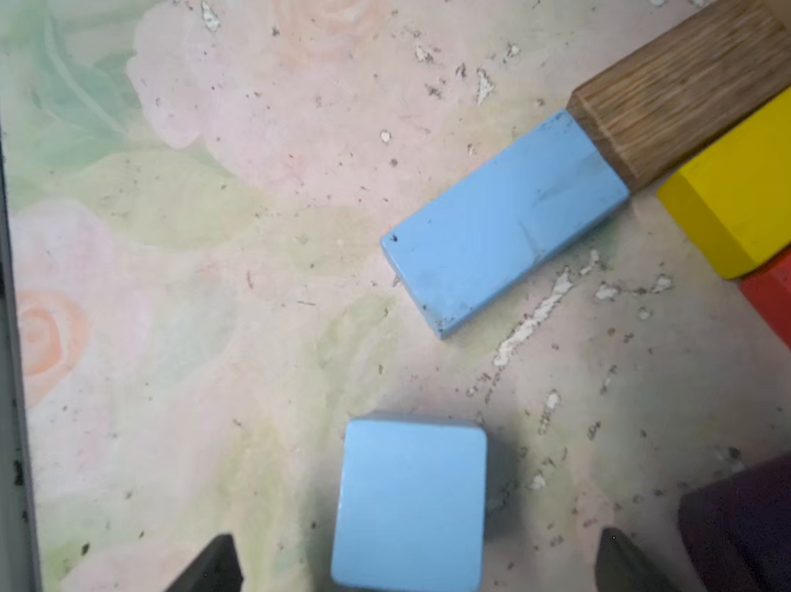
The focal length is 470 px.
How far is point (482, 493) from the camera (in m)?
0.093
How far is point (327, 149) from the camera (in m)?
0.141
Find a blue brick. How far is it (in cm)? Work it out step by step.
Pixel: (544, 192)
Edges: (408, 291), (597, 150)
Size in the image = √((597 − 408)² + (291 − 150)²) = 236 px
True size ≈ 6.0 cm
Depth = focal length × true size / size in the image = 470 × 6.0 / 236 = 11.9 cm
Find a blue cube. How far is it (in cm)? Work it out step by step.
Pixel: (414, 464)
Edges: (340, 498), (485, 511)
Size in the image = √((485 − 340)² + (511 − 498)²) = 146 px
True size ≈ 2.9 cm
Depth = focal length × true size / size in the image = 470 × 2.9 / 146 = 9.3 cm
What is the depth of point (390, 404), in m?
0.126
